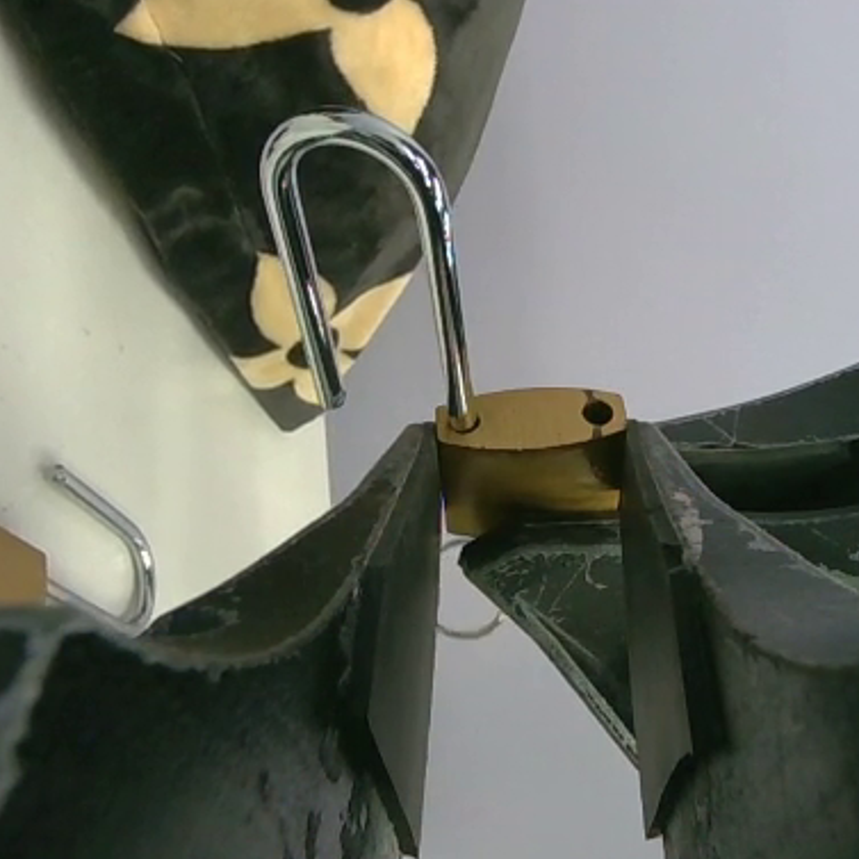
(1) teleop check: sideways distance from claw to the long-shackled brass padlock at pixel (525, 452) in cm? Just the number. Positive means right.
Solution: -0.1
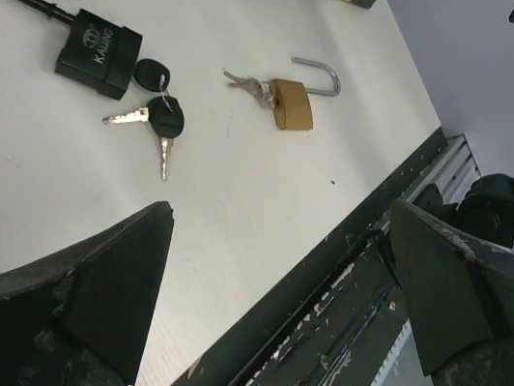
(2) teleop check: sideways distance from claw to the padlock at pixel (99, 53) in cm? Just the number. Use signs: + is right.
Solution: -13.0
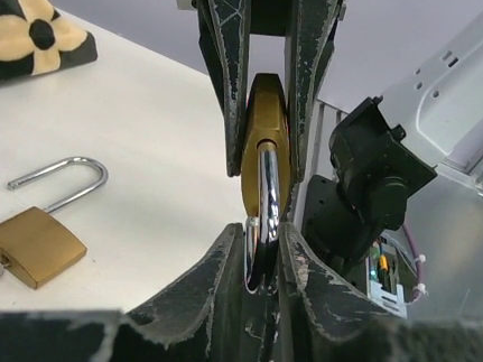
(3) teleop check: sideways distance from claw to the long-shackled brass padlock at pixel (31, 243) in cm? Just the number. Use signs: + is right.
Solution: -16.3
